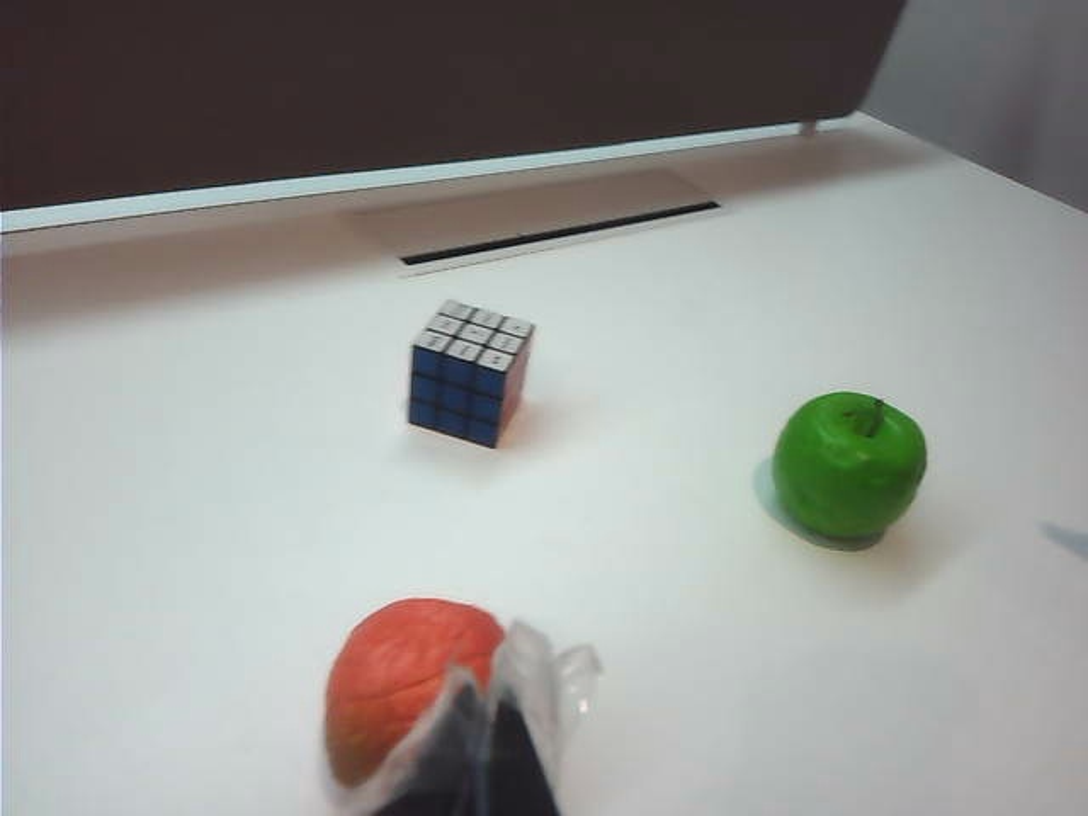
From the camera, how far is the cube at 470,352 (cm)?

43.4 cm

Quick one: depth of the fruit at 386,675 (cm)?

25.6 cm

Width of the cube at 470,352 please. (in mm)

67 mm

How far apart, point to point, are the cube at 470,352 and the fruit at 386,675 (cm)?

21.5 cm

